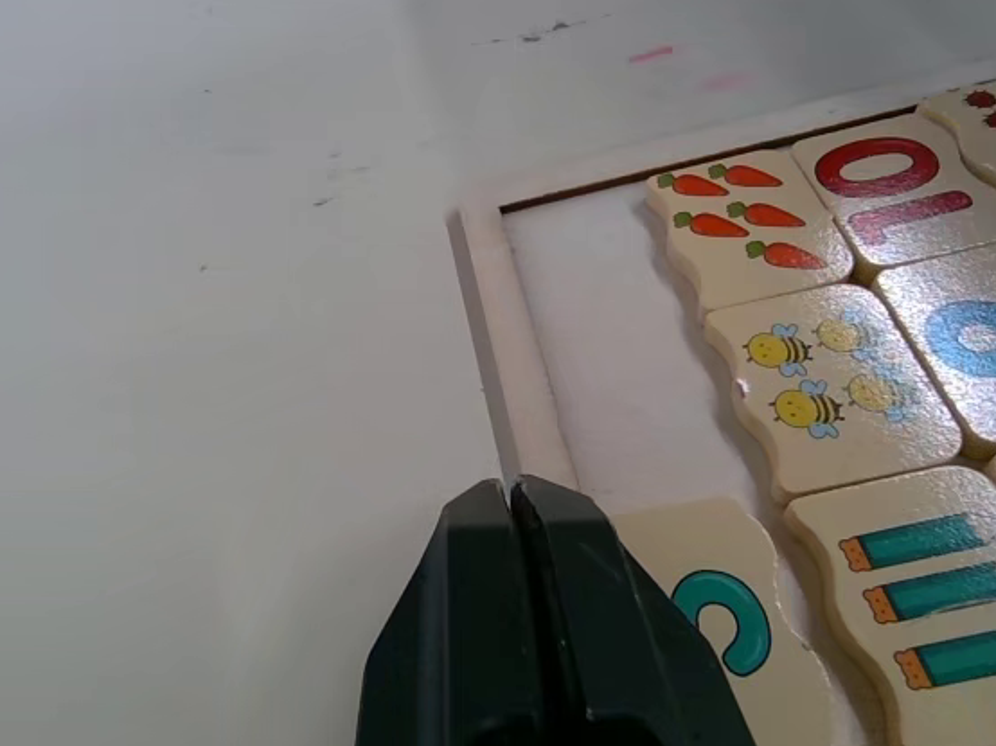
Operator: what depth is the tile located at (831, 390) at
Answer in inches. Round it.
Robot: ~4 in
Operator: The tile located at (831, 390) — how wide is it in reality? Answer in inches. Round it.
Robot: ~1 in
